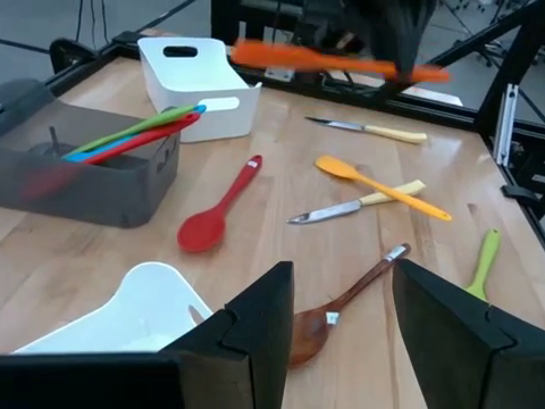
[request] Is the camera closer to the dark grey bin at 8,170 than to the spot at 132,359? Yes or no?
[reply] No
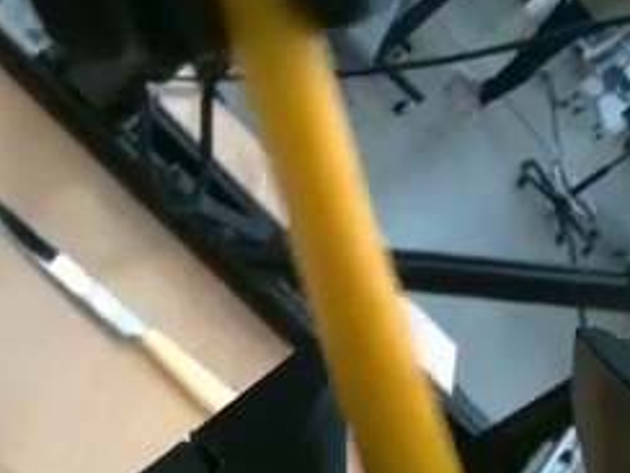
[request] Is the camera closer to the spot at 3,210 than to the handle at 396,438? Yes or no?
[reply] No
